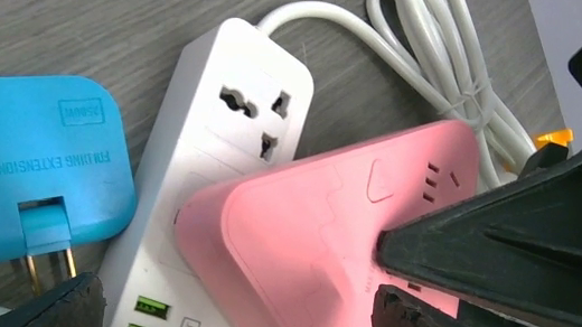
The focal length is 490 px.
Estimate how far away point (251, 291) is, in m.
0.143
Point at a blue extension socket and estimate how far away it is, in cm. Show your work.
Location: (17, 146)
Endpoints: (4, 78), (36, 254)
Size in pixels = √((36 - 4)² + (254 - 78)²) = 179 px
Real size ≈ 5.6 cm
Distance from the camera = focal length · real size / size in pixels = 490 · 5.6 / 179 = 15.3 cm
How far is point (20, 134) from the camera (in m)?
0.151
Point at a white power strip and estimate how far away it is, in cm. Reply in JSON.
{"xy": [234, 109], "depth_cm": 18.4}
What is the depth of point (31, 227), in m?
0.154
